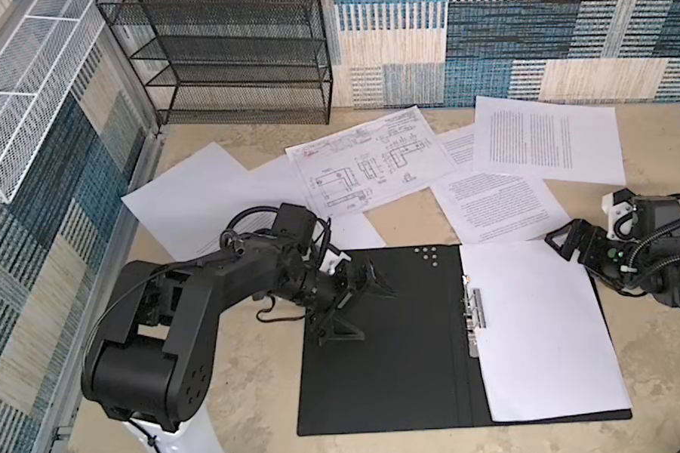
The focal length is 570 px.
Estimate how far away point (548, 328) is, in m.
0.92
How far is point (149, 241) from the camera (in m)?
1.04
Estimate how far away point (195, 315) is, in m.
0.50
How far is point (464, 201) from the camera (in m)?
1.08
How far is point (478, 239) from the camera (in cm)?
102.8
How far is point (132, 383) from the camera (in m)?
0.48
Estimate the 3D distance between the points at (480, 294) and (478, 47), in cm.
50.2
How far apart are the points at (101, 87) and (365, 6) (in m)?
0.52
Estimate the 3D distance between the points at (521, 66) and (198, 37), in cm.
65.5
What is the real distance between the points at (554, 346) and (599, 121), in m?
0.52
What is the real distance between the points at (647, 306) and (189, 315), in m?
0.75
